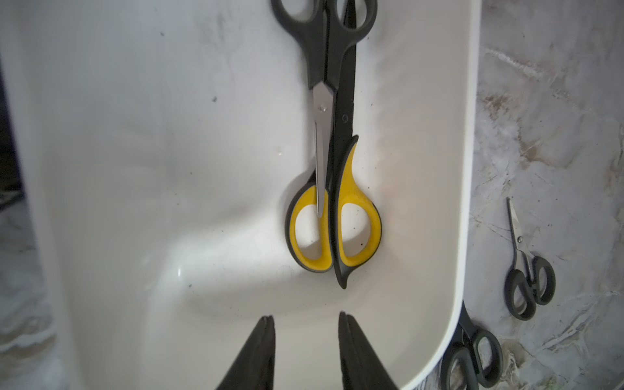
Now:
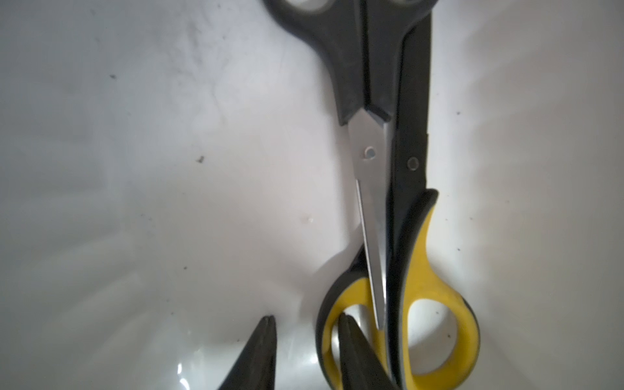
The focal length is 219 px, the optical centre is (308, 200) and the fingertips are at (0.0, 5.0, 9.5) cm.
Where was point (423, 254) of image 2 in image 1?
[349, 173]
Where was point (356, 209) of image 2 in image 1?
[313, 144]
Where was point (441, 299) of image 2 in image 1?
[359, 202]
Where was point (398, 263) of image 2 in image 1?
[336, 179]
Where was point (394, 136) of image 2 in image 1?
[335, 100]
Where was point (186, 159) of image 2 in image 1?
[204, 97]
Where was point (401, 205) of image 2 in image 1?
[338, 144]
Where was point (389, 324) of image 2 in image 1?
[330, 214]
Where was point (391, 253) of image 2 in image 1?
[332, 173]
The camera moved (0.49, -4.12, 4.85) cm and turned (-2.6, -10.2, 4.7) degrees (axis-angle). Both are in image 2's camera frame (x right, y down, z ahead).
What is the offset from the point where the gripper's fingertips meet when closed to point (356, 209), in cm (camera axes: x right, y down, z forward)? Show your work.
Same point in image 1: (313, 144)
Lens distortion: small, but non-square pixels can throw off triangulation
Depth by eye ≈ 8.8 cm
Right of the camera = (x − centre x) × depth ÷ focal length = (356 − 308) × 8.8 ÷ 219 = 1.9 cm
Down from the camera = (y − centre y) × depth ÷ focal length = (209 − 200) × 8.8 ÷ 219 = 0.4 cm
From the fingertips = (right, down, depth) − fingertips = (1.9, 0.4, 8.8) − (0.0, 5.0, 9.5) = (1.9, -4.6, -0.7) cm
Between the fingers? no
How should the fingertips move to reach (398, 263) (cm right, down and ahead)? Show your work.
Same point in image 1: (336, 179)
Lens distortion: small
Without the rotation = (336, 179) rotated by (2.6, 10.2, -4.7) degrees = (375, 164)
Parallax in y = 164 − 263 = -99 px
Pixels from centre = 164 − 200 = -36 px
Depth = (focal length × move down − pixels from centre × move ahead) ÷ parallax = (219 × (-4.12) − (-36) × 4.85) ÷ (-99) = (-902.28 − (-174.6)) ÷ (-99) = -727.68 ÷ (-99) = 7.4 cm
Right of the camera = (x − centre x) × depth ÷ focal length = (398 − 308) × 7.4 ÷ 219 = 3.0 cm
Down from the camera = (y − centre y) × depth ÷ focal length = (263 − 200) × 7.4 ÷ 219 = 2.1 cm
From the fingertips = (right, down, depth) − fingertips = (3.0, 2.1, 7.4) − (0.0, 5.0, 9.5) = (3.0, -2.9, -2.1) cm
Between the fingers? no
